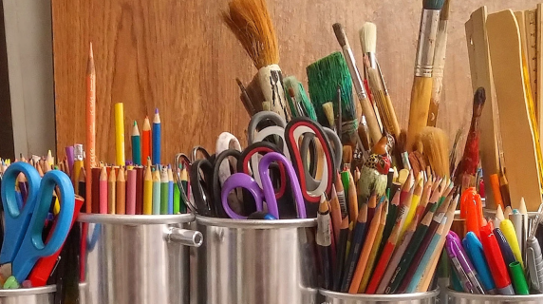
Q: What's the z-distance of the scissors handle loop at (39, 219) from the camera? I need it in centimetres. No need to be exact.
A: around 67cm
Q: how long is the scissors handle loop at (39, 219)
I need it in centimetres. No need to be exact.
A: around 9cm
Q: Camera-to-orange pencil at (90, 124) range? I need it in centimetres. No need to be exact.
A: around 70cm
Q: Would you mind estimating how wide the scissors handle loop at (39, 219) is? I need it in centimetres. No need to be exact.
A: around 3cm
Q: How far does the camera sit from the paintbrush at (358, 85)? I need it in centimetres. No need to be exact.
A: around 78cm
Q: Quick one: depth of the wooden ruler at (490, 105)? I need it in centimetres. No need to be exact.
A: around 77cm
